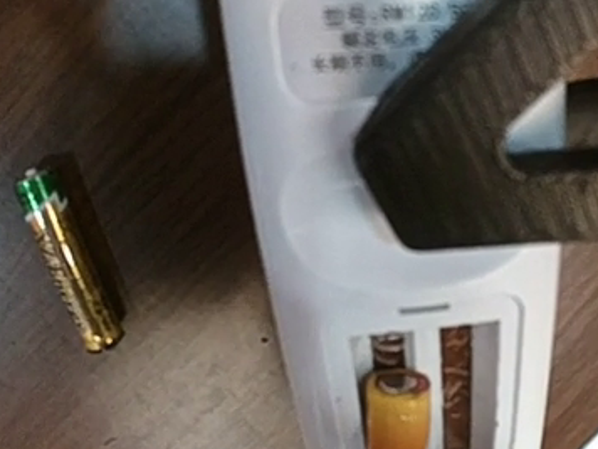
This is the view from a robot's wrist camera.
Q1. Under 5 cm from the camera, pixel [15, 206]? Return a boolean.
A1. false

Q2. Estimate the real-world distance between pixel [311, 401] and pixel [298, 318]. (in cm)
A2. 1.7 cm

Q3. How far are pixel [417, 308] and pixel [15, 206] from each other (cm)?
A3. 9.4 cm

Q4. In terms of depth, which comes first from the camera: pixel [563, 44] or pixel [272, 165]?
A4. pixel [563, 44]

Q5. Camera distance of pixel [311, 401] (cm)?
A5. 8.6 cm

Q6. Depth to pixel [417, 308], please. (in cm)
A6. 7.3 cm

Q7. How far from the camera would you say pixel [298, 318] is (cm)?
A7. 7.9 cm

